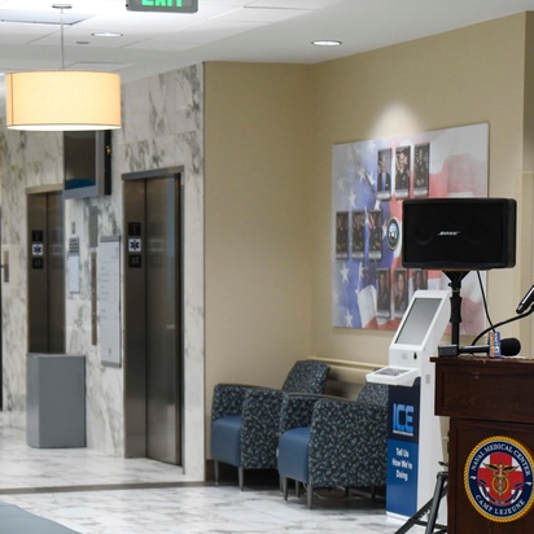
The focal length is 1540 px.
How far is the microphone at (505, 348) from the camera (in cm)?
589.1
